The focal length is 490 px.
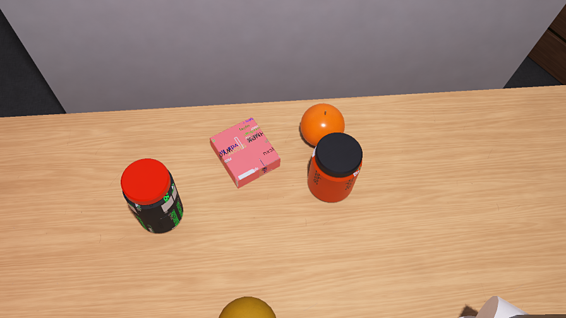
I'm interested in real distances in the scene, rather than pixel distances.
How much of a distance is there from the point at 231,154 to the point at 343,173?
0.587 feet

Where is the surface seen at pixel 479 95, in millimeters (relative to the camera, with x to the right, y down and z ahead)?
(331, -107, 835)

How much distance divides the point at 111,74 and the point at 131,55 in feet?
0.286

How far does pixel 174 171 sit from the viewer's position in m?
0.746

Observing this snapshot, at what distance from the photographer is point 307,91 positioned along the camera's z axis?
128.5 centimetres

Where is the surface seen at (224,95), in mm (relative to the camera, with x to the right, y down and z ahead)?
(-149, -162, 1263)

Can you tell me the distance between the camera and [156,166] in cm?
61.8

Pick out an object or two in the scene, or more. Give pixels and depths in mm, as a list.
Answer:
- box (245, 152): 734 mm
- jar (335, 166): 650 mm

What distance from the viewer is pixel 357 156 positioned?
25.94 inches

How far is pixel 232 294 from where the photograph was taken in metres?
0.665

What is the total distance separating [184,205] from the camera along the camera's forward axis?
0.721 metres

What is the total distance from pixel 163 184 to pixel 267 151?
0.604 feet

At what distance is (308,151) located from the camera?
772 mm

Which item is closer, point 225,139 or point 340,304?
point 340,304

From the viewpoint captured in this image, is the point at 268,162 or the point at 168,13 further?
the point at 168,13

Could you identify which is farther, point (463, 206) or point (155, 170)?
point (463, 206)

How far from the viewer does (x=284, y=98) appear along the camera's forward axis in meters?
1.303

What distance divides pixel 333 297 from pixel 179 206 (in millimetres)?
244
